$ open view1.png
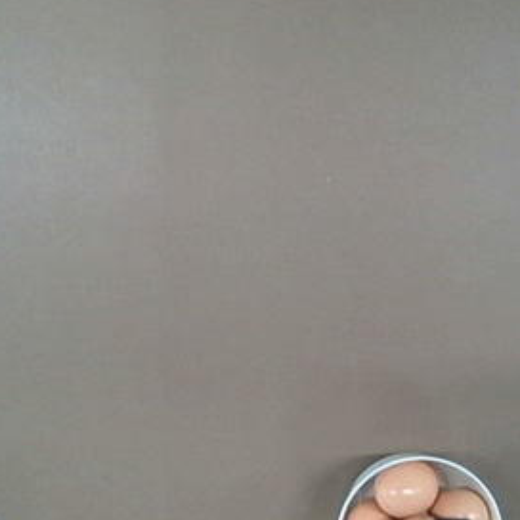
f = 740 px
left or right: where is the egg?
right

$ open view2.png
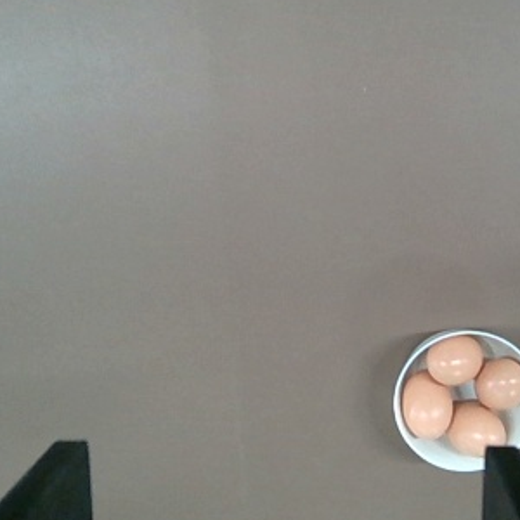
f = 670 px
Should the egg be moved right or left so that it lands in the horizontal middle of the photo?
left

